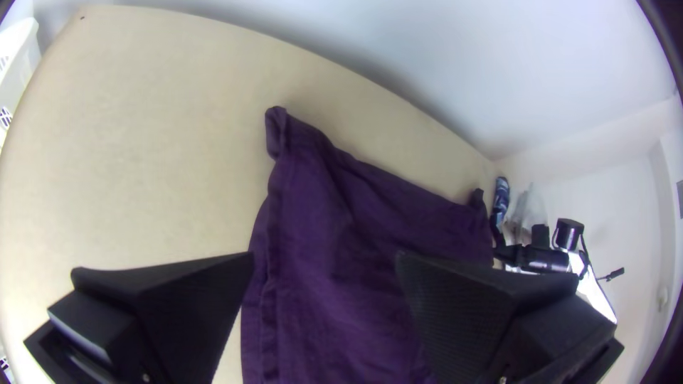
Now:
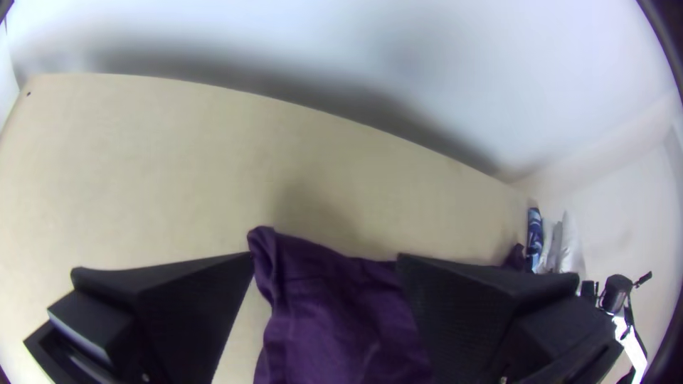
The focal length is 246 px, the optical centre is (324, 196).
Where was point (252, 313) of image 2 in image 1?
[260, 173]
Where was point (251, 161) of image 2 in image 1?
[269, 77]
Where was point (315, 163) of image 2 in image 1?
[312, 87]
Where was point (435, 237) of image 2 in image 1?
[402, 161]
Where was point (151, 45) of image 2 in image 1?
[179, 0]
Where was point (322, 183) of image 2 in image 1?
[316, 100]
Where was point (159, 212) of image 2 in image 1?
[202, 98]
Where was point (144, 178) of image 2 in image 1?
[192, 76]
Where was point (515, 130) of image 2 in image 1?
[489, 107]
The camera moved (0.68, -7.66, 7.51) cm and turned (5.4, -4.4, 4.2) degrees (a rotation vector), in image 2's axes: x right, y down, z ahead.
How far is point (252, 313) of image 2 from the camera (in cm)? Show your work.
Same point in image 1: (260, 173)
Lens distortion: too large to triangulate
Depth by eye ≈ 15.0 cm
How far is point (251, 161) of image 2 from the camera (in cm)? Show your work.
Same point in image 1: (269, 77)
Lens distortion: too large to triangulate
Depth by eye ≈ 18.7 cm
